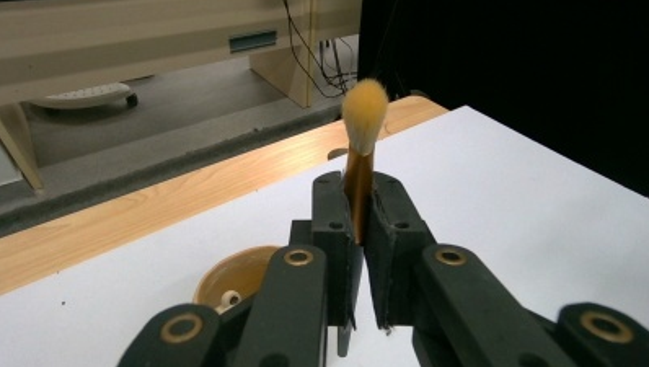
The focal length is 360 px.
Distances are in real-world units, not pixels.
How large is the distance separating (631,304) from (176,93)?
1.903 meters

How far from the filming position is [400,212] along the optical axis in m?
0.087

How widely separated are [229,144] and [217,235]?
48.22 inches

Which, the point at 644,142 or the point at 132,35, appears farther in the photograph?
the point at 132,35

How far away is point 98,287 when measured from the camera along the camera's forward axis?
0.301 meters

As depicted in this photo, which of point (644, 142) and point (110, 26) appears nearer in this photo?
point (644, 142)

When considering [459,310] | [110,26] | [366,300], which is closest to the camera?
[459,310]

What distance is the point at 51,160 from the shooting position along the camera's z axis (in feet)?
4.465

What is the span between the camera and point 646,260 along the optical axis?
0.364 metres

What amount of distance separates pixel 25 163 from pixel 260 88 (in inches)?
42.92

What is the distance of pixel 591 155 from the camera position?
106.4 centimetres

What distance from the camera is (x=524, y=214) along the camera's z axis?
0.404 m

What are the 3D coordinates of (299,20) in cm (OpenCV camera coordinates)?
(-10.9, -69.9, 150.5)

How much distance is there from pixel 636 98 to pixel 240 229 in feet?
3.558

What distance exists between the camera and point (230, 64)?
2121 mm

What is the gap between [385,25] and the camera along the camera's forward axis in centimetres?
138.5

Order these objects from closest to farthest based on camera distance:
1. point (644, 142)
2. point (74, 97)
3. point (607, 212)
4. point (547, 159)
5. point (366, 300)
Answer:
1. point (366, 300)
2. point (607, 212)
3. point (547, 159)
4. point (644, 142)
5. point (74, 97)

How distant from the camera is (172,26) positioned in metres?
1.212

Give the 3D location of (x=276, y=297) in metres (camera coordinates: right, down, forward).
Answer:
(-0.008, 0.020, 0.061)

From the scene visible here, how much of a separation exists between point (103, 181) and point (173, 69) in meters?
0.494

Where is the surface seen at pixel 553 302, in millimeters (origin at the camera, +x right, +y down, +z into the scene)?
(206, 107, 320)

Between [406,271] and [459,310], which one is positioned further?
[406,271]

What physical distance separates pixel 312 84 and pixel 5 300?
1.600m
